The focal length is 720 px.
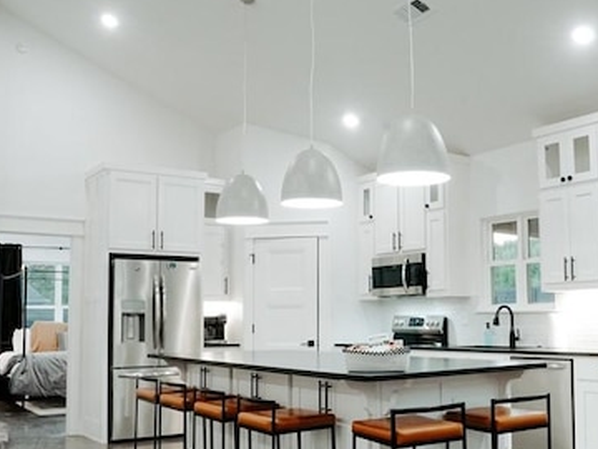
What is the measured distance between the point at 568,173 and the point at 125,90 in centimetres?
494

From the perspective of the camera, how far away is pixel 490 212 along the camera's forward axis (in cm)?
668

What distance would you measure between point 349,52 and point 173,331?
328 cm

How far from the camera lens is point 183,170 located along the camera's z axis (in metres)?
8.05

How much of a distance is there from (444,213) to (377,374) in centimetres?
367

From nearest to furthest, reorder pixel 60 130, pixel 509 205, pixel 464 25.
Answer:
pixel 464 25
pixel 509 205
pixel 60 130

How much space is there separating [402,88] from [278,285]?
257 cm

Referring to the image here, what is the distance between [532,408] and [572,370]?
503 millimetres

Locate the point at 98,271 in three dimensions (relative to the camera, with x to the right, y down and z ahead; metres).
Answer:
(-1.97, 0.47, 7.33)

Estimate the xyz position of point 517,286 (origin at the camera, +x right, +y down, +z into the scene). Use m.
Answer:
(1.99, 0.57, 6.37)

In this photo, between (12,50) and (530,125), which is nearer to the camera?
(530,125)

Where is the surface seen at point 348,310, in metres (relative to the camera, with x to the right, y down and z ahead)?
(0.53, 0.92, 7.67)

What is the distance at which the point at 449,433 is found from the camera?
130 inches

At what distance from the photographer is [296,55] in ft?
21.0

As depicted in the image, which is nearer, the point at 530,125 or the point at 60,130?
the point at 530,125

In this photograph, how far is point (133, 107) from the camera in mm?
8217

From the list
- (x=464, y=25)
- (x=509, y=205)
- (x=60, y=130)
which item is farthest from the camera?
(x=60, y=130)

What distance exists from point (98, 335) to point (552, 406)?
436 centimetres

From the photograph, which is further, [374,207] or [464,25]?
[374,207]

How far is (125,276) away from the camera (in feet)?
23.7

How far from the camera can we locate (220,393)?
4.64 metres

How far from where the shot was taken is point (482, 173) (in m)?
6.77

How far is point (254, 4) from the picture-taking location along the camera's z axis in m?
5.94
